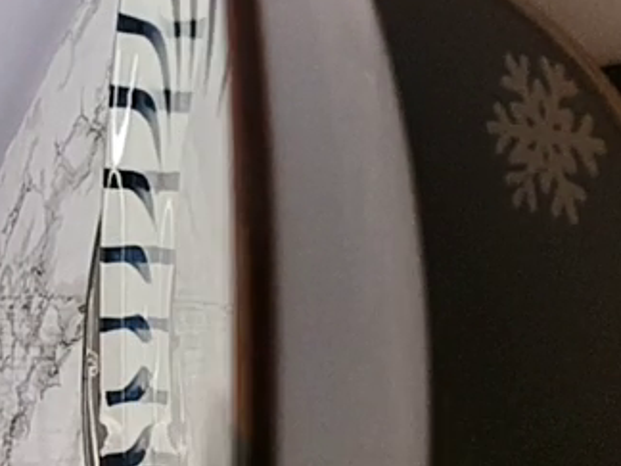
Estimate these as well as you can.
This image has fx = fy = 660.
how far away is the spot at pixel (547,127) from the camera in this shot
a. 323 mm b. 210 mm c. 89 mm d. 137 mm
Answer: c
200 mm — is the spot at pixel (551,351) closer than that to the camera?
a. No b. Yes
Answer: b
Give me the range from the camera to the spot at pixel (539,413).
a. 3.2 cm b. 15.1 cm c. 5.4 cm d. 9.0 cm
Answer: d
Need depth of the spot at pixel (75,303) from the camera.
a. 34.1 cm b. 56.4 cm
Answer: a
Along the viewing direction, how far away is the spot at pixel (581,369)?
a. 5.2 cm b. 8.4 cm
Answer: b
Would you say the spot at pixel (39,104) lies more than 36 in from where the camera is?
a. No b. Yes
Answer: a
